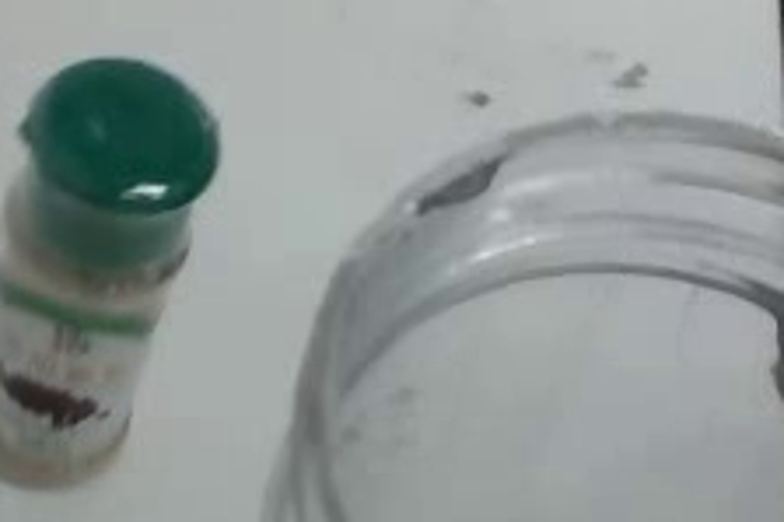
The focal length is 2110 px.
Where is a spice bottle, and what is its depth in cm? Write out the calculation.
Location: (124, 148)
Edge pixels: (4, 246), (166, 300)
Size in pixels = sqrt((166 - 4)^2 + (300 - 246)^2) = 171 px
Actual size: about 3.3 cm
Distance = focal length * actual size / size in pixels = 2110 * 3.3 / 171 = 40.7 cm
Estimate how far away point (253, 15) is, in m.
0.551
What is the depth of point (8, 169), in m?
0.511
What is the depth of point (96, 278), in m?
0.407
